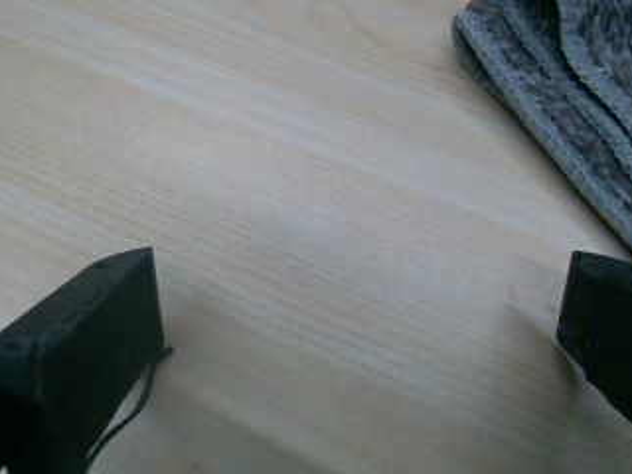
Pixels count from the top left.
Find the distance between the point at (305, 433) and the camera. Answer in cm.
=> around 9 cm
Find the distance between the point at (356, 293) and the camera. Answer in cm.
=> around 10 cm
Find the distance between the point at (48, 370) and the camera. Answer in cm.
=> around 5 cm
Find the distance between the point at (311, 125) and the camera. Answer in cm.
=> around 13 cm
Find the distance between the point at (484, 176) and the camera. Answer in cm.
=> around 12 cm
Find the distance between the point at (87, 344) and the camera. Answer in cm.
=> around 6 cm
